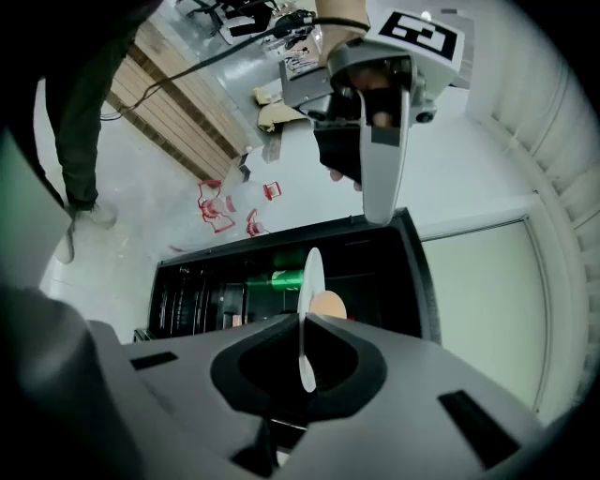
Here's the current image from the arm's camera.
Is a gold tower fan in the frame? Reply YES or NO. NO
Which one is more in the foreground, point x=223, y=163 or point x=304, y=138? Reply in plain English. Of the two, point x=223, y=163 and point x=304, y=138, the one nearest the camera is point x=223, y=163.
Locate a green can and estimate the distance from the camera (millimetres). x=285, y=279, 429 millimeters
